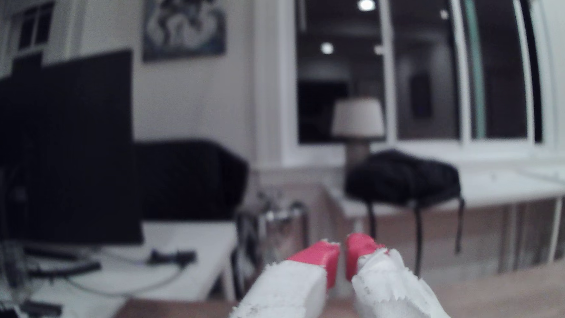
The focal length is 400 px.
<question>How far from the surface at (x=493, y=283) is the tabletop at (x=518, y=291)?</question>
<answer>5.7 cm</answer>
<question>Is the surface at (x=434, y=272) nearer than 290 cm to the camera or not?</question>
<answer>Yes</answer>
<question>please estimate depth for the tabletop at (x=518, y=291)</question>
<answer>54.3 cm</answer>
<question>Work out how far the surface at (x=493, y=283) is from the camera's viewpoint.</question>
<answer>58.9 cm</answer>
<question>From the camera, how far is the surface at (x=46, y=287)?</question>
<answer>59.9 cm</answer>
<question>Compute the depth of the surface at (x=122, y=233) in camera coordinates.</question>
<answer>61.7 cm</answer>
<question>If I'm looking through this camera, how far away is the surface at (x=544, y=50)?</question>
<answer>174.1 cm</answer>
<question>What is the direct line distance between the surface at (x=506, y=130) and the surface at (x=544, y=50)?</question>
<answer>56.4 cm</answer>
